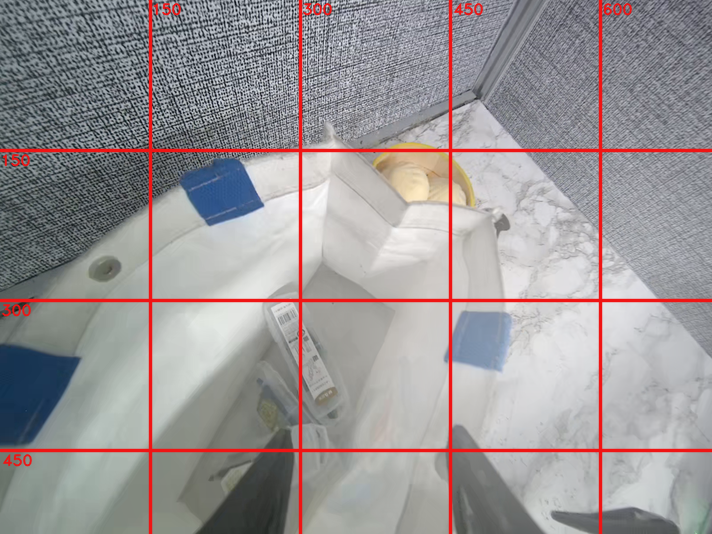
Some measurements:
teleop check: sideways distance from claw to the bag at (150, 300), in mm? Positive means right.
-144
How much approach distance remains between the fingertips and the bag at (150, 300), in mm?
109
